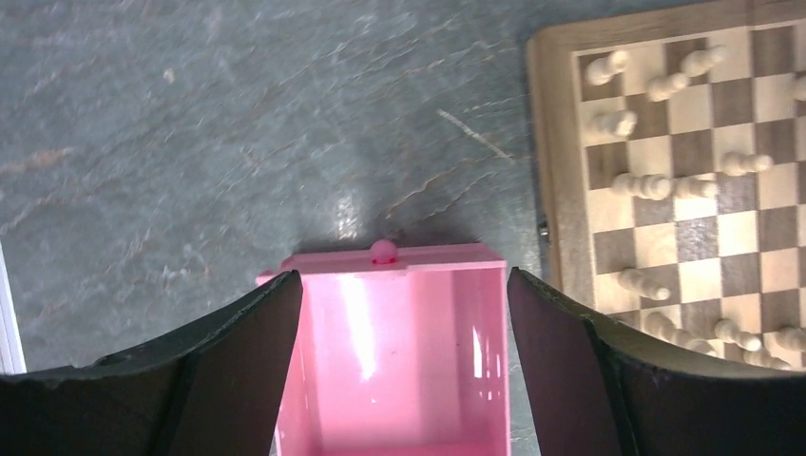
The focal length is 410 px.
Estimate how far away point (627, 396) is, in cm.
6.9
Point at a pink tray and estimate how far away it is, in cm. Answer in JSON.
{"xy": [395, 391], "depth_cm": 32.6}
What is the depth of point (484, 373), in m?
0.324
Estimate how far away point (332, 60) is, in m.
0.301
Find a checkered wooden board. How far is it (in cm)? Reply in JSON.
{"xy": [718, 246], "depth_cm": 29.3}
